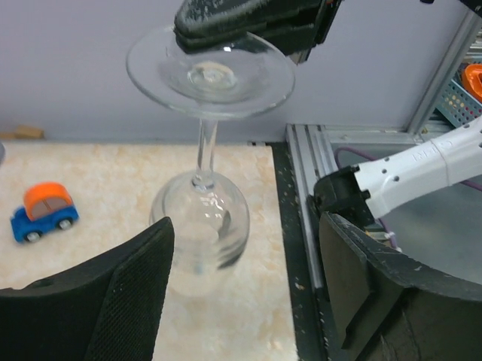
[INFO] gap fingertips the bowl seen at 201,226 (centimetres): 4.7
